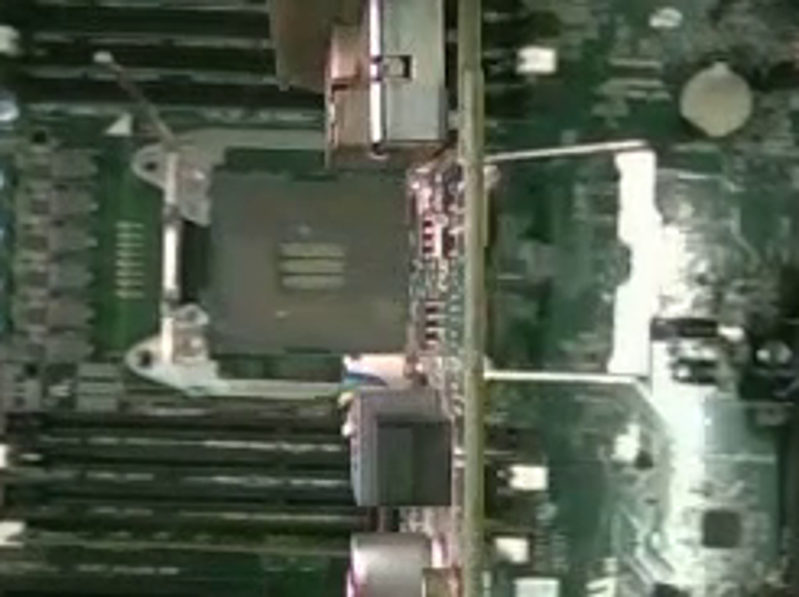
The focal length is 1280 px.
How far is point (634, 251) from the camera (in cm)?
31.9
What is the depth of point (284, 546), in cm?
36.8
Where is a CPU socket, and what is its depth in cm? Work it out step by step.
Location: (267, 261)
Edges: (265, 397), (274, 135)
Apparent size = √((274 - 265)² + (397 - 135)²) = 262 px
Actual size ≈ 7.5 cm
Depth = focal length · actual size / apparent size = 1280 · 7.5 / 262 = 36.6 cm
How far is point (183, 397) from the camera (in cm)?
36.6
